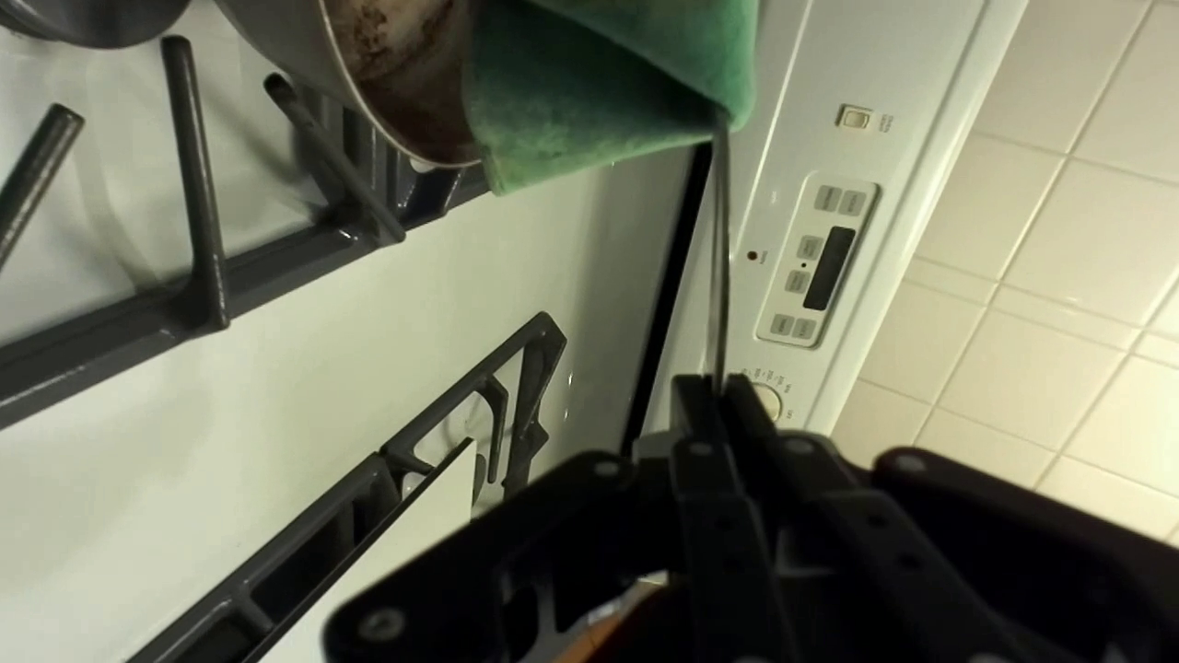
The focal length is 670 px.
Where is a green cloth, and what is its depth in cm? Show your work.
Location: (600, 76)
Edges: (463, 97), (753, 97)
Apparent size = 753 - 463 = 290 px
Real size ≈ 6.3 cm
Distance = focal length * real size / apparent size = 670 * 6.3 / 290 = 14.6 cm
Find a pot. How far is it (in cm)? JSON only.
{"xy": [374, 52], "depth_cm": 24.2}
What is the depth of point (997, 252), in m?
0.57
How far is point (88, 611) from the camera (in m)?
0.26
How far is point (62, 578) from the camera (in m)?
0.24
